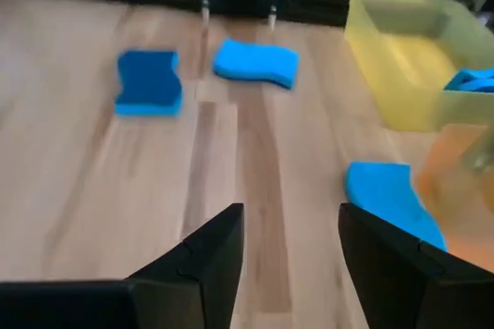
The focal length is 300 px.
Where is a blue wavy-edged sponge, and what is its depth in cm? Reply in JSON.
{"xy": [246, 61], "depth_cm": 39.2}
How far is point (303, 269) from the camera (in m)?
0.243
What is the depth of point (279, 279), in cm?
23.5
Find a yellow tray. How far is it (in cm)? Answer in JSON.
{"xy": [416, 38], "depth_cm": 53.0}
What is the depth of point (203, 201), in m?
0.271
